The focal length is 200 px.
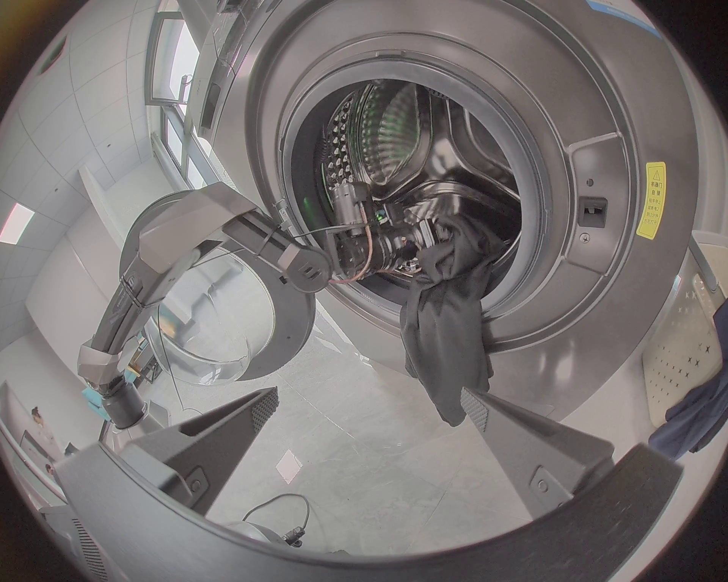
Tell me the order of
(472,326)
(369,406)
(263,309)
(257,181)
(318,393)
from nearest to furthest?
(472,326), (257,181), (263,309), (369,406), (318,393)

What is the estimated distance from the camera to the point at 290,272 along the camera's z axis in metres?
0.21

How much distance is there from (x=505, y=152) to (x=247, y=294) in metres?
0.40

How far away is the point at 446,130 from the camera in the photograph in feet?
0.98

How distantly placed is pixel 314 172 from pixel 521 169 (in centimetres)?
27.1

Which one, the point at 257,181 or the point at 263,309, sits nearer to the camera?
the point at 257,181

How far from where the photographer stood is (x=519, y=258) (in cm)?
14.3

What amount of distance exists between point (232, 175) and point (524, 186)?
0.44 metres

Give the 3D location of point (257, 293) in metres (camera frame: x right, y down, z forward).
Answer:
(-0.201, 0.004, 0.344)

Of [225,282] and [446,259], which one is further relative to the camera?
[225,282]

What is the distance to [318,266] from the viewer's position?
0.22 m

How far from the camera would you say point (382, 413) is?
0.50 meters

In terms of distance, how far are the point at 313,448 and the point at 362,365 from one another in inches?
12.23

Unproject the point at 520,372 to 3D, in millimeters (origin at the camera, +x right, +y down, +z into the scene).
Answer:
(235, 124, 235)

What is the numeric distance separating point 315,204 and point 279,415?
72.8cm

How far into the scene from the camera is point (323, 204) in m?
0.32

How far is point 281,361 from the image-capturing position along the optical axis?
0.44 metres

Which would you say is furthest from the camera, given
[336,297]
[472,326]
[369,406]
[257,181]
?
[369,406]

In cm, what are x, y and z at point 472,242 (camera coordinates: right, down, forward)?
(13.7, -6.1, 22.7)

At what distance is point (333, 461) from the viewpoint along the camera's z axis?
0.43m

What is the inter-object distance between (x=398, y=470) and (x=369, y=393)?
23.8 centimetres

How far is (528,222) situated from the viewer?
0.390 ft
